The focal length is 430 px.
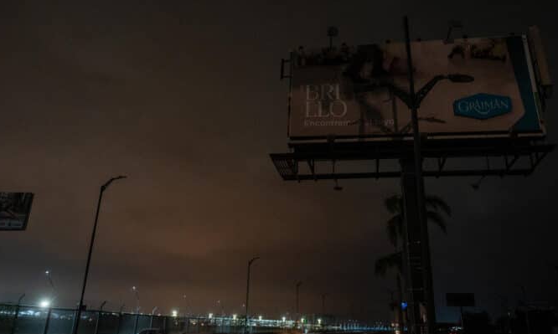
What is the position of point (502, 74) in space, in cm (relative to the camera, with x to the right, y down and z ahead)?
(1102, -456, 2079)

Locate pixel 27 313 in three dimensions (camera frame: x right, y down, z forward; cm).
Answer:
(-1786, 1035, 3202)

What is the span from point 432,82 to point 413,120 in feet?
5.12

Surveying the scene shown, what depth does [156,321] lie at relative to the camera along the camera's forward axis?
49598 millimetres

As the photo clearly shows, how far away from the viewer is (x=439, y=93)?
68.3 feet

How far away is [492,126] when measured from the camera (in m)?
19.9

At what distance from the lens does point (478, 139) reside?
66.0 ft

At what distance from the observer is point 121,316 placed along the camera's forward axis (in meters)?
44.6

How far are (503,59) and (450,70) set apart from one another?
2.74m

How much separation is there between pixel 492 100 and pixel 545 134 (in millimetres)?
2801

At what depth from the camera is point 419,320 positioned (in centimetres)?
1789

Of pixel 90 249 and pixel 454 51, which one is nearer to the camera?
pixel 454 51

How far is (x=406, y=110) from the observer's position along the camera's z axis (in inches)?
817

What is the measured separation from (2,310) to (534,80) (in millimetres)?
35815

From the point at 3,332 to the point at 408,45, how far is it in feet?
107

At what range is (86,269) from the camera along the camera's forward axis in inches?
1339

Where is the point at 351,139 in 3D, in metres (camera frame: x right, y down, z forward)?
(3.53, -1.37, 20.73)

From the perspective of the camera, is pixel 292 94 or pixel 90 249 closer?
pixel 292 94

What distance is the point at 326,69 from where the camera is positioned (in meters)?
22.3

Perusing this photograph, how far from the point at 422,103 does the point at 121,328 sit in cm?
3883
